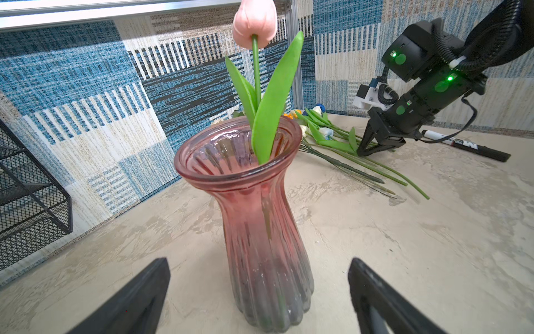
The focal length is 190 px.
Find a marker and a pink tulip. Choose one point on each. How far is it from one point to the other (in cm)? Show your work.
Marker: at (464, 145), depth ~ 39.9 cm
Pink tulip: at (254, 19), depth ~ 14.3 cm
Gap across the image ~ 44.9 cm
Depth gap = 39.9 - 14.3 = 25.6 cm
Total distance = sqrt(gap across the image**2 + depth gap**2) = sqrt(44.9**2 + 25.6**2) = 51.7 cm
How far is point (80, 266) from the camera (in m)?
0.347
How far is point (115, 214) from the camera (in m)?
0.462
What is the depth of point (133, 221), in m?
0.415
